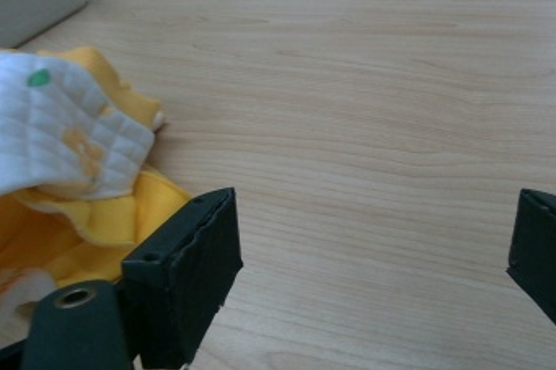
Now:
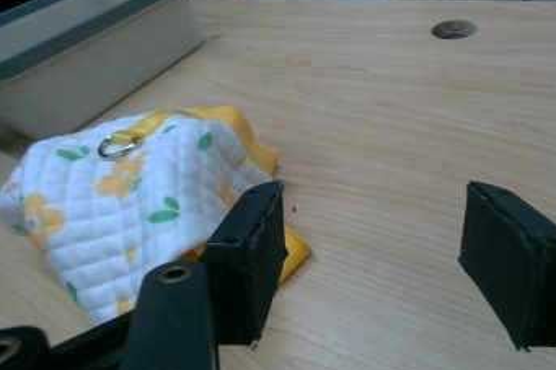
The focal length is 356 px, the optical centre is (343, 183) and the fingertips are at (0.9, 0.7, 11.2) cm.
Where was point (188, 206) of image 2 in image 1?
[2, 146]
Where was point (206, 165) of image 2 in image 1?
[39, 104]
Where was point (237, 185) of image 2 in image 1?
[99, 135]
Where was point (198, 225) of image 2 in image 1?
[16, 168]
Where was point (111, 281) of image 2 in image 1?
out of view
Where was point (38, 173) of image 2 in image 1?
out of view
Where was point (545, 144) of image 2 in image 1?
[445, 77]
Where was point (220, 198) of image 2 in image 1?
[65, 144]
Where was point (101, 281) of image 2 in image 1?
out of view
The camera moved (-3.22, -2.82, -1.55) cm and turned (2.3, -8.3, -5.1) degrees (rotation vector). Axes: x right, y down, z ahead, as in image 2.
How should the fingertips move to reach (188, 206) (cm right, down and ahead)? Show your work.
Match in image 1: (2, 146)
Lens distortion: small
With the camera's turn undone = (2, 146) rotated by (-2.3, 8.3, 5.1) degrees = (94, 139)
Disparity in x = 94 - 188 = -94 px
Pixels from centre = 94 - 343 = -249 px
Depth = (focal length * move right - pixels from centre * move ahead) / disparity = (356 * (-3.22) - (-249) * (-1.55)) / (-94) = (-1146.32 - 385.95) / (-94) = -1532.27 / (-94) = 16.3 cm
Right of the camera = (x - centre x) * depth / focal length = (188 - 343) * 16.3 / 356 = -7.1 cm
Down from the camera = (y - centre y) * depth / focal length = (206 - 183) * 16.3 / 356 = 1.1 cm
From the fingertips = (right, down, depth) - fingertips = (-7.1, 1.1, 16.3) - (0.9, 0.7, 11.2) = (-8.0, 0.4, 5.1) cm
Between the fingers? no
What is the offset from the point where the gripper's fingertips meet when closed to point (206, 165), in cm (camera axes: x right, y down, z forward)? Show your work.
Match in image 1: (39, 104)
Lens distortion: small
With the camera's turn undone = (39, 104) rotated by (-2.3, 8.3, 5.1) degrees = (127, 104)
Disparity in x = 127 - 206 = -79 px
Pixels from centre = 127 - 343 = -216 px
Depth = (focal length * move right - pixels from centre * move ahead) / disparity = (356 * (-3.22) - (-216) * (-1.55)) / (-79) = (-1146.32 - 334.8) / (-79) = -1481.12 / (-79) = 18.7 cm
Right of the camera = (x - centre x) * depth / focal length = (206 - 343) * 18.7 / 356 = -7.2 cm
Down from the camera = (y - centre y) * depth / focal length = (165 - 183) * 18.7 / 356 = -0.9 cm
From the fingertips = (right, down, depth) - fingertips = (-7.2, -0.9, 18.7) - (0.9, 0.7, 11.2) = (-8.1, -1.6, 7.5) cm
Between the fingers? no
